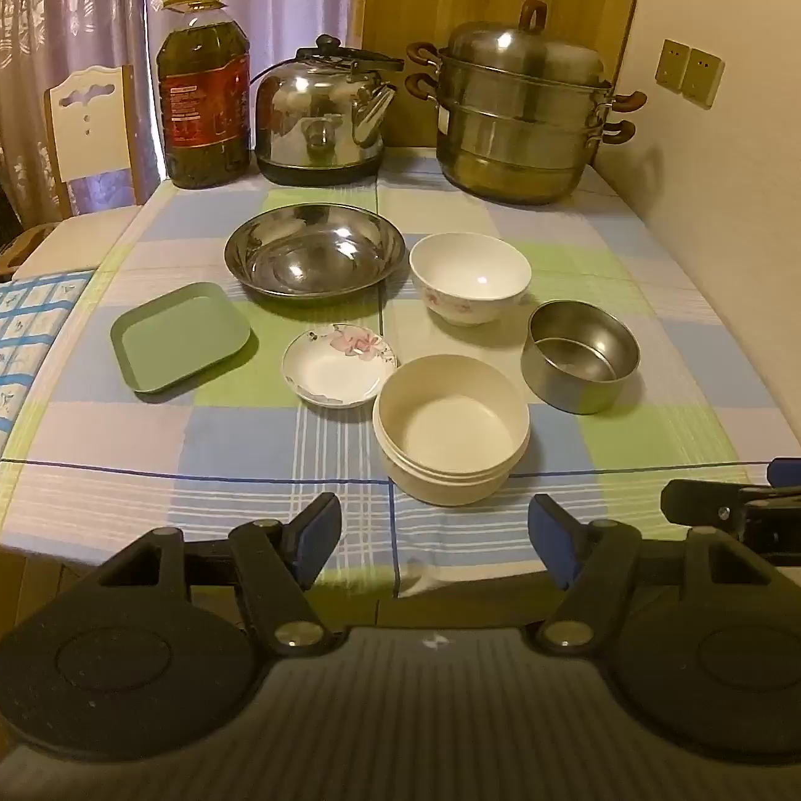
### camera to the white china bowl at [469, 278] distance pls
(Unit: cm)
About 48.4 centimetres.

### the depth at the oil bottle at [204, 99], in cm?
About 51.8 centimetres.

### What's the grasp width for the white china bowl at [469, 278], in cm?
About 11.8 centimetres.

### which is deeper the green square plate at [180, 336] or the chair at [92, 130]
The chair.

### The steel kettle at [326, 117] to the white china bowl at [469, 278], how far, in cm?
About 36.3 centimetres.

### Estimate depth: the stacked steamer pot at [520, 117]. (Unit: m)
About 0.559 metres.

